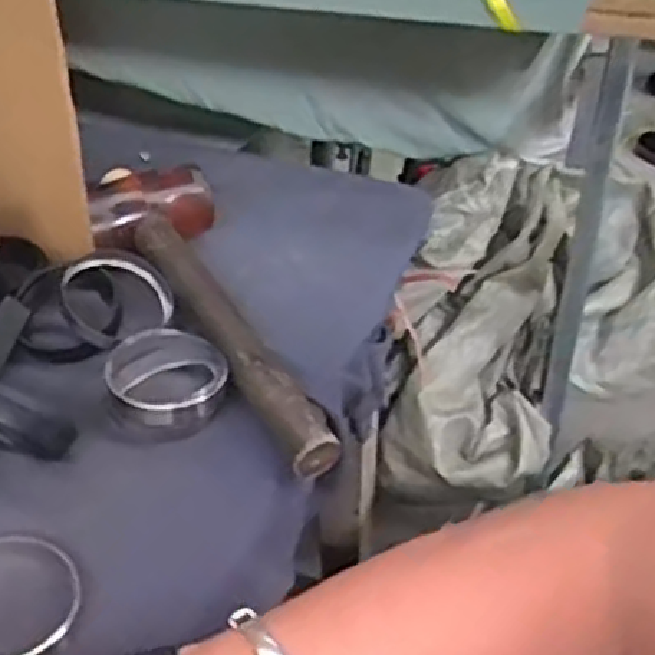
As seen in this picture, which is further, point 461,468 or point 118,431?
point 461,468

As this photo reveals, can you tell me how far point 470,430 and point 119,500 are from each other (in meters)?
0.47

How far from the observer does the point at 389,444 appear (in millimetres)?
918

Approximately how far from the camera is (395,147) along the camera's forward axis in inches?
32.65

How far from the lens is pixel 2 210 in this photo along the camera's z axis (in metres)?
0.65

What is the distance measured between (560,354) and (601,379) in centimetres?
5.8

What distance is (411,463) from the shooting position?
2.957 ft

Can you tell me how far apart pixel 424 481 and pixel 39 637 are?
50.7 centimetres

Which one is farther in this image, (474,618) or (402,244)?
(402,244)

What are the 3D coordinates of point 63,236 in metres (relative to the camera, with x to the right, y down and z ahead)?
(-0.180, -0.062, 0.629)

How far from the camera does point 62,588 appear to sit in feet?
1.51

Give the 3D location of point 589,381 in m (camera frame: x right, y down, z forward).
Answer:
(0.253, 0.052, 0.961)

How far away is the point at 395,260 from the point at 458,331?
0.607ft

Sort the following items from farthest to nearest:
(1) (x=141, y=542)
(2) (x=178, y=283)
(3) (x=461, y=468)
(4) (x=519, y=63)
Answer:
(3) (x=461, y=468), (4) (x=519, y=63), (2) (x=178, y=283), (1) (x=141, y=542)

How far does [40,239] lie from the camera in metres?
0.65

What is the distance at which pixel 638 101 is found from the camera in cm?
186.3

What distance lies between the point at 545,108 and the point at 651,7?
3.703 ft

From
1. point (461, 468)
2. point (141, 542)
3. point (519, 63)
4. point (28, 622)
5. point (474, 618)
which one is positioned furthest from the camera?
point (461, 468)

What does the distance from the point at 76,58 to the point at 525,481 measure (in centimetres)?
55.9

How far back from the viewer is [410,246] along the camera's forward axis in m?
0.74

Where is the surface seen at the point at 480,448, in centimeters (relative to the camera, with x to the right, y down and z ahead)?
(14.1, 11.3, 91.1)

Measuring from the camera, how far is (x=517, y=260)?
2.990 feet
